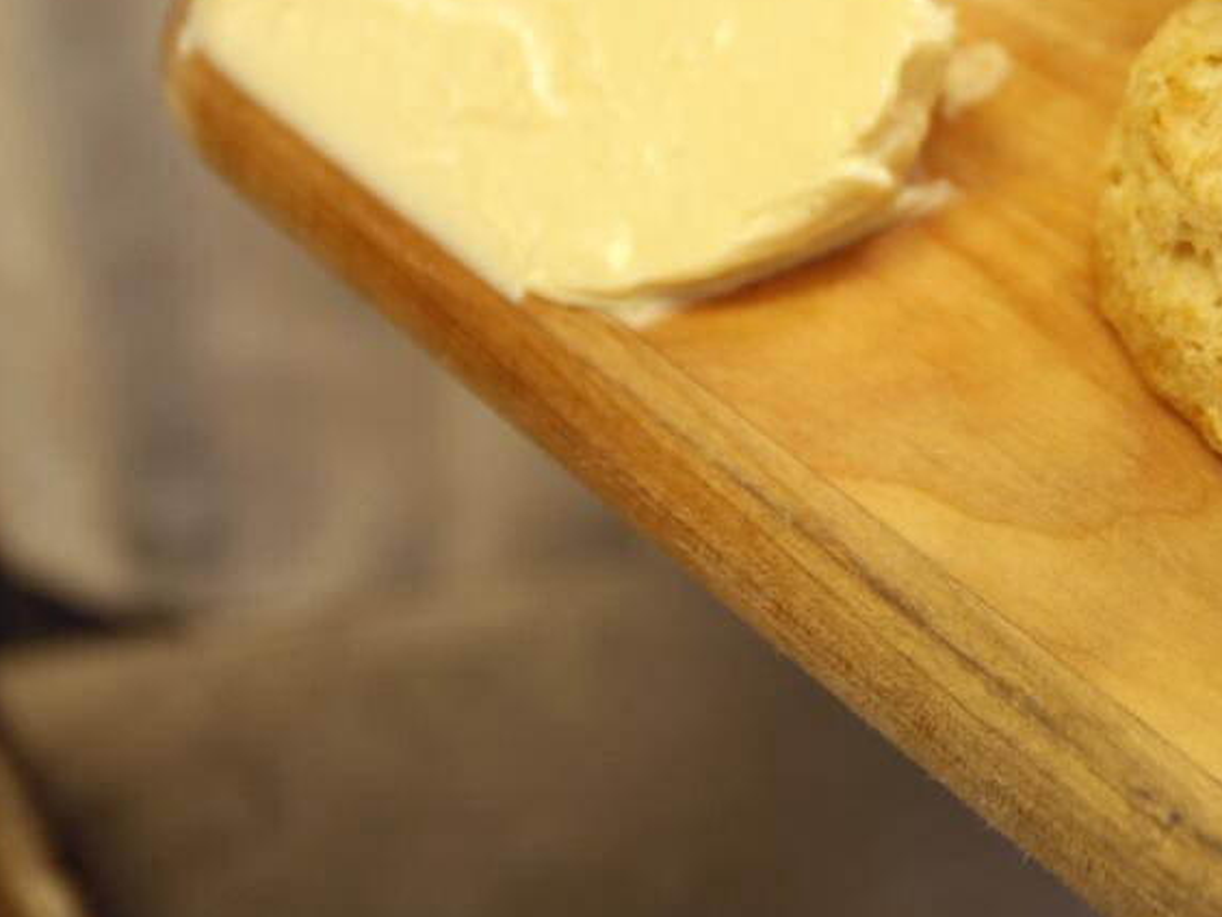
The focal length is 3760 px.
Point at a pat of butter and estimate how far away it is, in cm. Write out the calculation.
Location: (603, 63)
Edges: (185, 37), (945, 70)
Size in the image = √((945 − 185)² + (70 − 37)²) = 761 px
True size ≈ 7.9 cm
Distance = focal length × true size ÷ size in the image = 3760 × 7.9 ÷ 761 = 39.0 cm
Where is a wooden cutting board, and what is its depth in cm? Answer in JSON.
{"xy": [1015, 417], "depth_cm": 36.3}
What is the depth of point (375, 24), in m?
0.405
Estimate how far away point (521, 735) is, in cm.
46.3
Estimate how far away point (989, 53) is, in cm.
40.8
